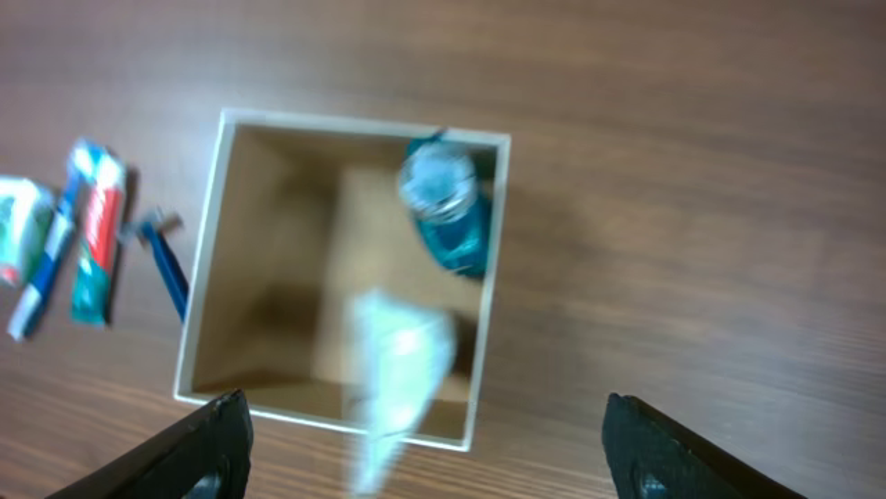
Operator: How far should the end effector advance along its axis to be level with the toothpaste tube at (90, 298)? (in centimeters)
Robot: 25.9
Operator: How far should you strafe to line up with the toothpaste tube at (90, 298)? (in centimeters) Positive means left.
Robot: +30.5
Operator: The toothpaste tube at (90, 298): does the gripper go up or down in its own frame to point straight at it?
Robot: down
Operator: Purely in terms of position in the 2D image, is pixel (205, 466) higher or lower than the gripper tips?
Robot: lower
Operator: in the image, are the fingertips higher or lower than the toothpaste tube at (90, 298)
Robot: lower
